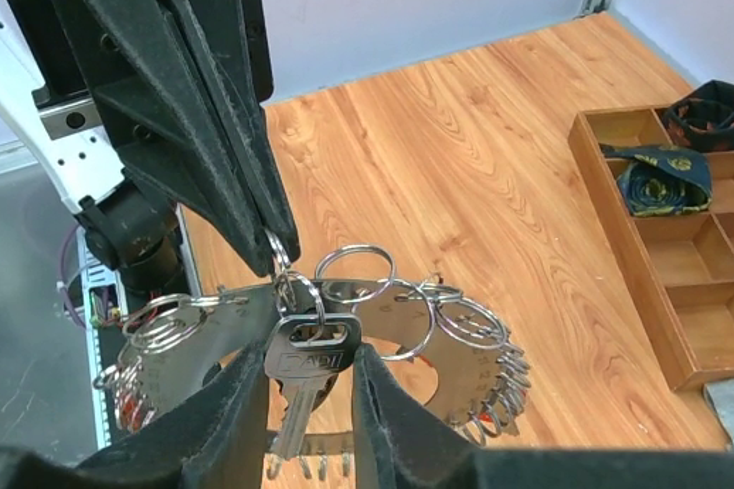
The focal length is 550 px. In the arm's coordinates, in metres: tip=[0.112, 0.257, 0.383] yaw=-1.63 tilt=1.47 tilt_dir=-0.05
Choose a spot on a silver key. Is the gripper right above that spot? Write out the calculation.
Silver key: at (302, 364)
Where the gripper would land: (310, 356)
Gap right in the image ≈ -0.002 m
Gap up in the image ≈ -0.001 m
Image right, in the arm's axes = (cos(yaw), sin(yaw)) = (cos(-1.63), sin(-1.63)) = (-0.059, -0.998)
Image up, in the arm's axes = (-sin(yaw), cos(yaw)) = (0.998, -0.059)
Move = gap right * image right + gap up * image up = -0.002 * (-0.059, -0.998) + (-0.001) * (0.998, -0.059) = (-0.001, 0.002) m
New position = tip + move = (0.112, 0.257) + (-0.001, 0.002) = (0.111, 0.259) m
Length of the move = sqrt((-0.001)^2 + 0.002^2) = 0.002 m
Lined up (within 0.02 m)? 0.002 < 0.02, so yes
